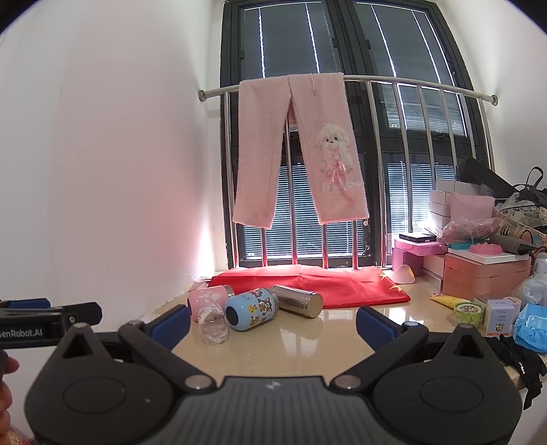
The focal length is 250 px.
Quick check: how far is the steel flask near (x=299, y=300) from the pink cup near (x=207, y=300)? 22.8 cm.
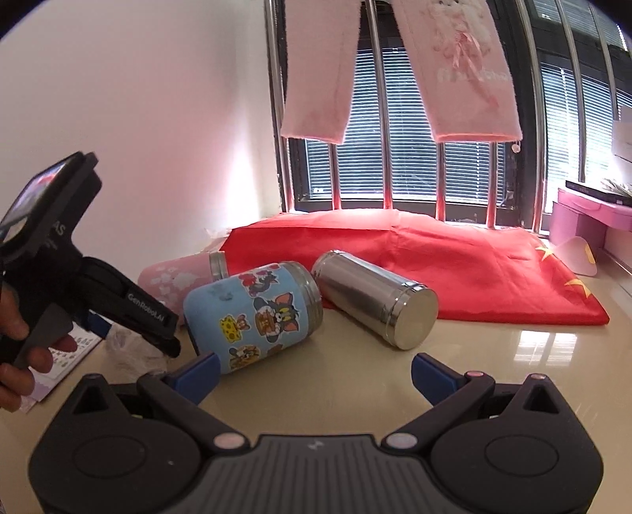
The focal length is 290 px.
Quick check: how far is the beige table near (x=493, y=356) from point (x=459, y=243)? 25.8 cm.
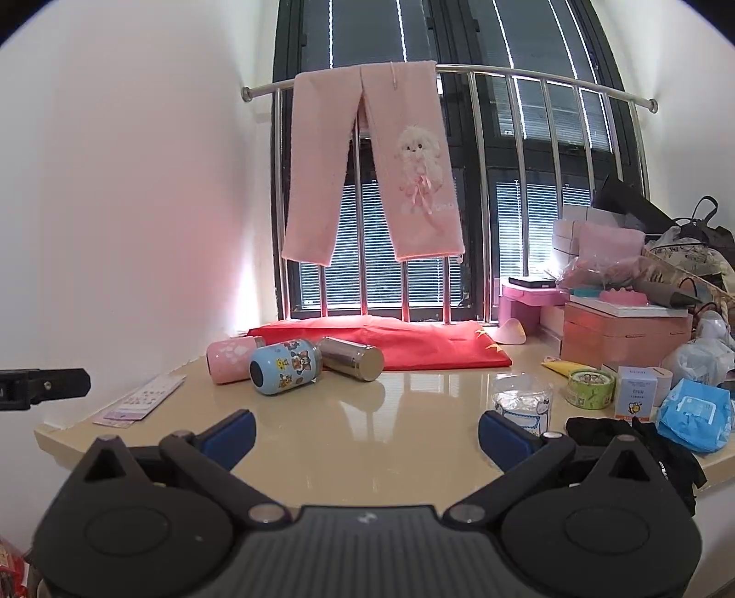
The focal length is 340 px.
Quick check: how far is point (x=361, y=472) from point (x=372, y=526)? 31.8 cm.
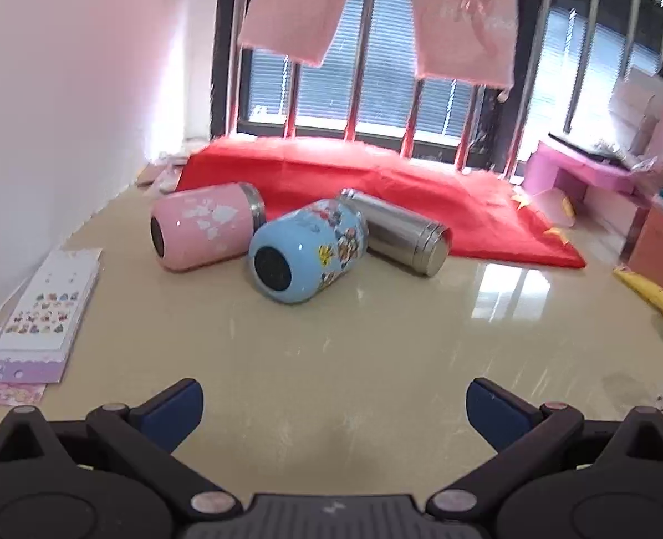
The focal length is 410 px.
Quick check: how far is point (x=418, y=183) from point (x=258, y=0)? 47.2 cm.
